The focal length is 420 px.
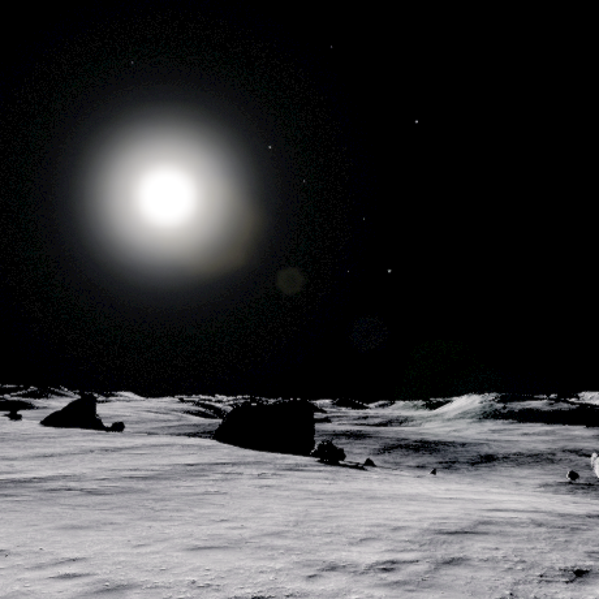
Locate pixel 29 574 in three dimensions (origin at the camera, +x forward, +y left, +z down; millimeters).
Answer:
(7104, 4422, 4593)

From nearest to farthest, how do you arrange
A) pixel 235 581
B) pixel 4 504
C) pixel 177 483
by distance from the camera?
1. pixel 235 581
2. pixel 4 504
3. pixel 177 483

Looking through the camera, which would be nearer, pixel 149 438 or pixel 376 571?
pixel 376 571

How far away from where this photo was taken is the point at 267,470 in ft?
74.9

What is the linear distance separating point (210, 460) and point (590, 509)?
69.6ft

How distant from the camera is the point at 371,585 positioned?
6.38 m

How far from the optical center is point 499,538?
30.3ft

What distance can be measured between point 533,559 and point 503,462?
81846 mm

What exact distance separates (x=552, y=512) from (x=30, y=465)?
26625mm

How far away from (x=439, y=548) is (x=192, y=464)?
20.2 m

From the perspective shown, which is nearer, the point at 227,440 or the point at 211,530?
the point at 211,530

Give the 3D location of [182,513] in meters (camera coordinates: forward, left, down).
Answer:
(12.26, 3.33, 6.31)

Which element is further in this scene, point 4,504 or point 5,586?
point 4,504

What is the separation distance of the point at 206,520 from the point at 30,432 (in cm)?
4851

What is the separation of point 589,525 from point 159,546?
11.2 metres

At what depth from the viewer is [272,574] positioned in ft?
22.5

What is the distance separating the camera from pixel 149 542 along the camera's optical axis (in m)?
9.08

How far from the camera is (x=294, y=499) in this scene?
14.6 m

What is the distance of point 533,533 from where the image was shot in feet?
32.2

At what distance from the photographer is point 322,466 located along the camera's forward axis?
1022 inches

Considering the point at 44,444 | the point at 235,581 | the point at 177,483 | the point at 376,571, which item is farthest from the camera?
the point at 44,444

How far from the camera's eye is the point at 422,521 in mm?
10993

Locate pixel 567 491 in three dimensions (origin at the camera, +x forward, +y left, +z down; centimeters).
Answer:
(5413, -3664, 2652)
